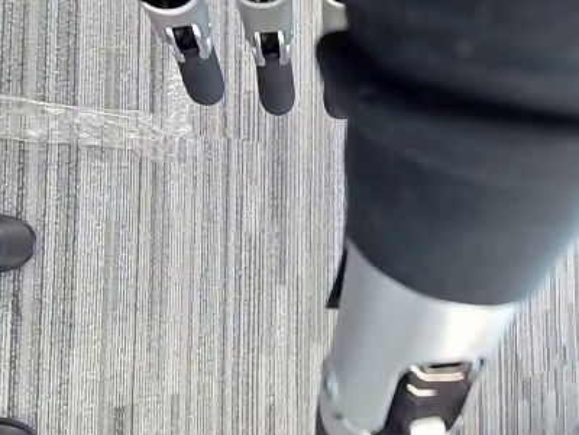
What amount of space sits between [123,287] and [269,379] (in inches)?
10.09

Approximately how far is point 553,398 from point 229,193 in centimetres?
99.6

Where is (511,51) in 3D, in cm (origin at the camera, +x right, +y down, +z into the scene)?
(2.2, -1.7, 4.2)

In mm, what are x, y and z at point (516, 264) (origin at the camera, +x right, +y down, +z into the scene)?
(32, 6, 60)

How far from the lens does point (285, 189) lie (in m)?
0.69

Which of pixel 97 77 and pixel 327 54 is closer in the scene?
pixel 327 54

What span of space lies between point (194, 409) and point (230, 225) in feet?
0.83

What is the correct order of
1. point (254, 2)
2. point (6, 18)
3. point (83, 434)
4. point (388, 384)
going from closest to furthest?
point (388, 384) < point (254, 2) < point (6, 18) < point (83, 434)

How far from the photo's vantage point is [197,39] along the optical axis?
155 millimetres

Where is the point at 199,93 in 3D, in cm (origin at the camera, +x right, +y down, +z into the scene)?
(-4.4, -6.1, 21.6)

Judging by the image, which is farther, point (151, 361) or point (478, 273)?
point (151, 361)

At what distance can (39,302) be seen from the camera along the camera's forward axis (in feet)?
1.80

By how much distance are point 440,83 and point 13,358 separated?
0.62 meters

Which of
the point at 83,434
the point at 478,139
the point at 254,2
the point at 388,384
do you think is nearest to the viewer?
the point at 478,139

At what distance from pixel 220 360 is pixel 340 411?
0.59 meters

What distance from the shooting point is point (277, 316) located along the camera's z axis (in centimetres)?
68.9

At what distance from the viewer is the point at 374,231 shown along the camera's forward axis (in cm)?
6.5

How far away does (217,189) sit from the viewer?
2.090ft

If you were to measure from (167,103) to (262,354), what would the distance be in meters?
0.39

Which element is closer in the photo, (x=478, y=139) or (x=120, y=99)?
(x=478, y=139)

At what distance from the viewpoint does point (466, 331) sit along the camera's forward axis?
6.9 centimetres

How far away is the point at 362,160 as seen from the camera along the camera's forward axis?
0.06 meters

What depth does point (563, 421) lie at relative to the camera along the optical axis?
3.664ft
